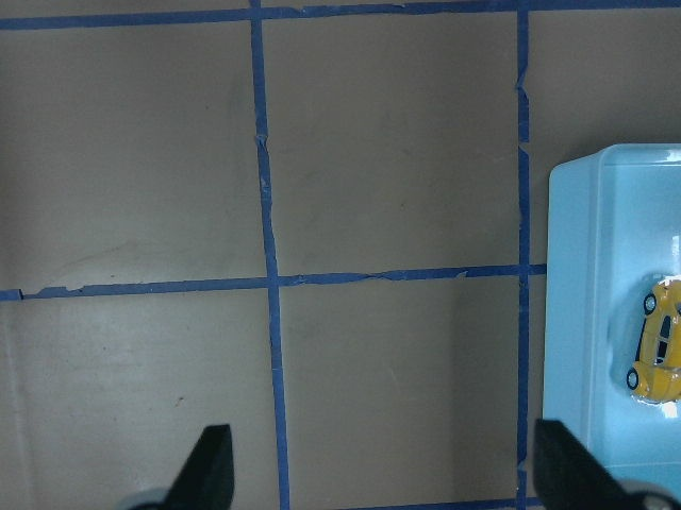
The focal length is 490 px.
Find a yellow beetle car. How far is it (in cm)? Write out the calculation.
Position in the image: (653, 377)
Edge pixels: (653, 287), (653, 402)
Span in the image = 402 - 287 = 115 px
Real span ~ 10.8 cm
Depth = focal length * real span / span in the image = 490 * 10.8 / 115 = 46.0 cm
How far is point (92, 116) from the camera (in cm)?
43.9
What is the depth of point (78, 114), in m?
0.44
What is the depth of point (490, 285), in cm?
47.0
